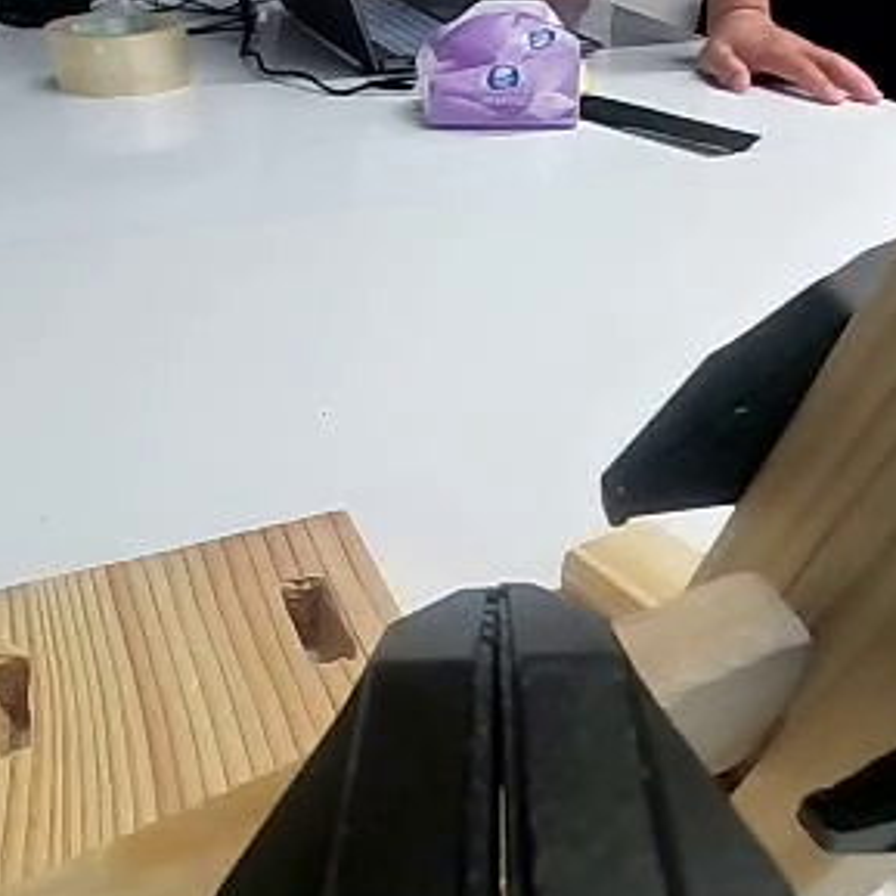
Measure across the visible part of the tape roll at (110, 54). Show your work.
Physical size ≈ 10.7 cm
Edge pixels: (55, 58), (188, 49)
Apparent size = √((188 - 55)² + (58 - 49)²) = 133 px
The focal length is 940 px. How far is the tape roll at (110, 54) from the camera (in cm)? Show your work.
Distance = focal length × physical size / apparent size = 940 × 10.7 / 133 = 75.6 cm
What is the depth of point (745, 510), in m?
0.129
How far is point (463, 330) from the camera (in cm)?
47.2
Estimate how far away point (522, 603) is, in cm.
9.4
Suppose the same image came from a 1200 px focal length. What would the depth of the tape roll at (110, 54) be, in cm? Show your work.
Distance = focal length × physical size / apparent size = 1200 × 10.7 / 133 = 96.5 cm
